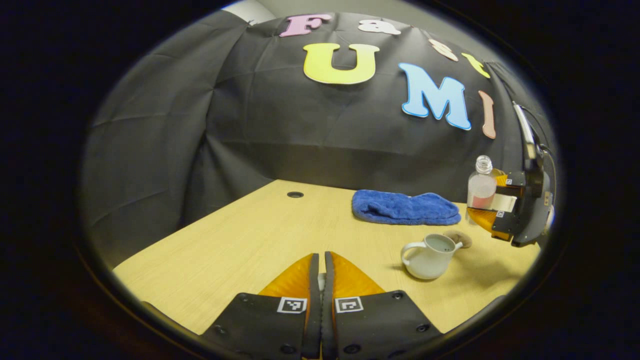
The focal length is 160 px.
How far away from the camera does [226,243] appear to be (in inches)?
9.92

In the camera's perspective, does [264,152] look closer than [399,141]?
No

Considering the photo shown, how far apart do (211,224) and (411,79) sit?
2.983 feet

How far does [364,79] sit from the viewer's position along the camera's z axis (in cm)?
49.7

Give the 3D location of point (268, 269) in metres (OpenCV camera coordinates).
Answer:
(-0.083, 0.155, 0.211)

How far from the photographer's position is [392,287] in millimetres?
175

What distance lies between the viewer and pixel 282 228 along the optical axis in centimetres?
33.9

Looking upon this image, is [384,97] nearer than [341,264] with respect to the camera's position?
No

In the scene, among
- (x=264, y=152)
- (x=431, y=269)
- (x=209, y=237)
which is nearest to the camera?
(x=431, y=269)

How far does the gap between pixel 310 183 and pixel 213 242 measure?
1.595ft

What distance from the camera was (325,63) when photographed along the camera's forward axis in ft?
1.641

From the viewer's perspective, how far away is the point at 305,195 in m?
0.567

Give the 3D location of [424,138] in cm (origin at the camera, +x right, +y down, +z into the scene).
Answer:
(42.0, -20.5, 52.4)

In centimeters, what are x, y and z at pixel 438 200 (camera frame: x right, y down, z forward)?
(43.7, 7.0, 47.3)

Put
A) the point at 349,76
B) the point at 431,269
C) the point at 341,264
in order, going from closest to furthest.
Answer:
1. the point at 341,264
2. the point at 431,269
3. the point at 349,76

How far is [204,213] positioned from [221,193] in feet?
0.634

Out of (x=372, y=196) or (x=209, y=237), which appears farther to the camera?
(x=372, y=196)

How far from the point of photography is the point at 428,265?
0.162 metres

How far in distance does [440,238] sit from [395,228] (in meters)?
0.187

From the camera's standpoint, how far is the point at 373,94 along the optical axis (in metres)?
0.519

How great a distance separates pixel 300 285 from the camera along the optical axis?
7.9cm

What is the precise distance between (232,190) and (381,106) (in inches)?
31.77

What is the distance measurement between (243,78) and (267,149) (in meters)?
0.446
